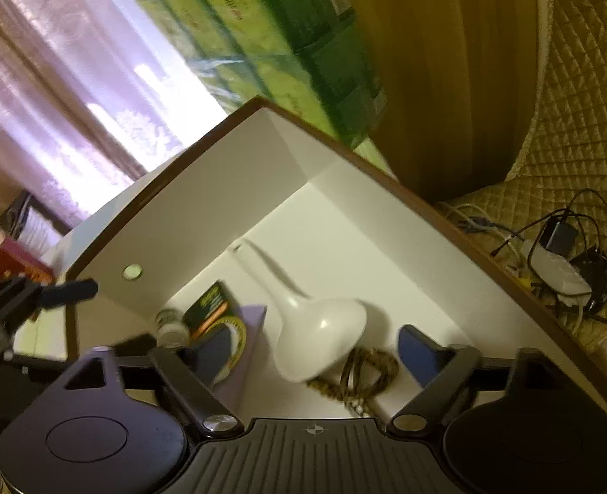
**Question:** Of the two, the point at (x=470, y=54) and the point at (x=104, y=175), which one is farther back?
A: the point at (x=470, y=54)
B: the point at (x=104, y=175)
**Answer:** B: the point at (x=104, y=175)

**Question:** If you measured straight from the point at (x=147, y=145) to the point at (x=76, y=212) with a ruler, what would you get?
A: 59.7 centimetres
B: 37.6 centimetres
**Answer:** A: 59.7 centimetres

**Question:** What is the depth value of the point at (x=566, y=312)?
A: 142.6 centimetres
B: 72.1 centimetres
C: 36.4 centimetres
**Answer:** C: 36.4 centimetres

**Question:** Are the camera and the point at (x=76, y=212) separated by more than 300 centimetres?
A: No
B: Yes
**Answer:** A: No

